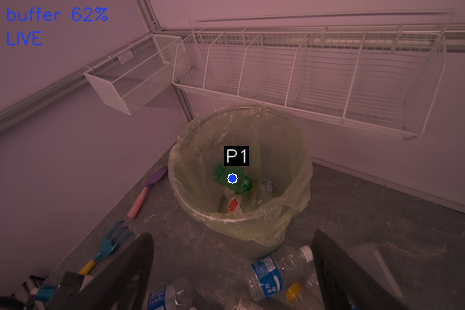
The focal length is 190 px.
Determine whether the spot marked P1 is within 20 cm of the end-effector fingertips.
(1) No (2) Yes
1
